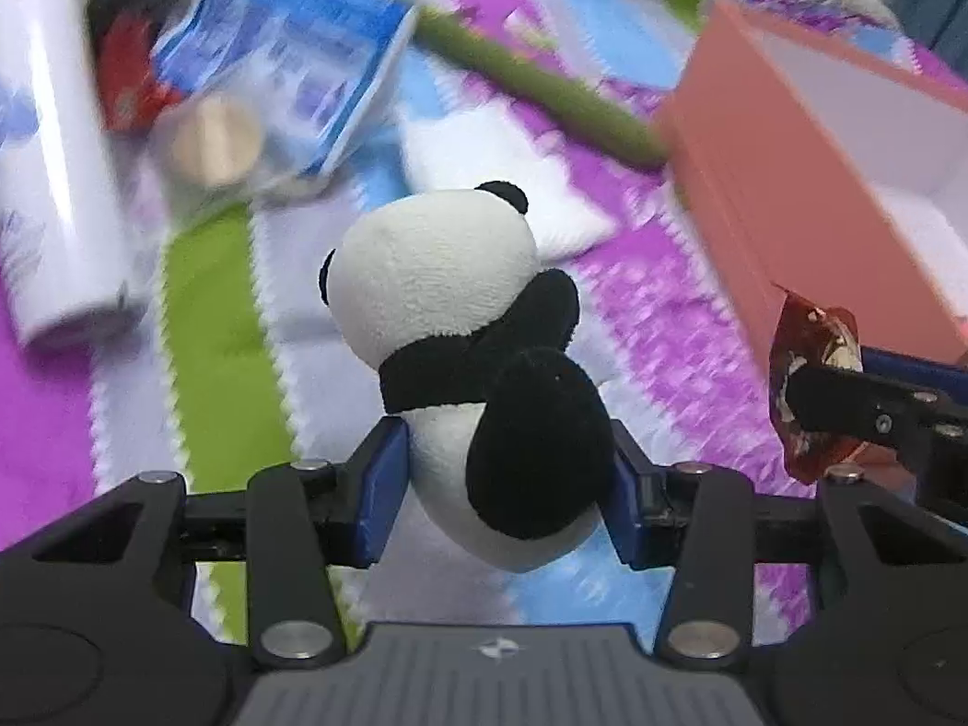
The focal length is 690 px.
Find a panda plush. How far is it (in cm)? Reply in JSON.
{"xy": [439, 292], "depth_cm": 15.3}
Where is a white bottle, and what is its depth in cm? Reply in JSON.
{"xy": [61, 234], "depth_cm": 23.0}
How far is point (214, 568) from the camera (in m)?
0.211
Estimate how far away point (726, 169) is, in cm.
41.5
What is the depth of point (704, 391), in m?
0.330
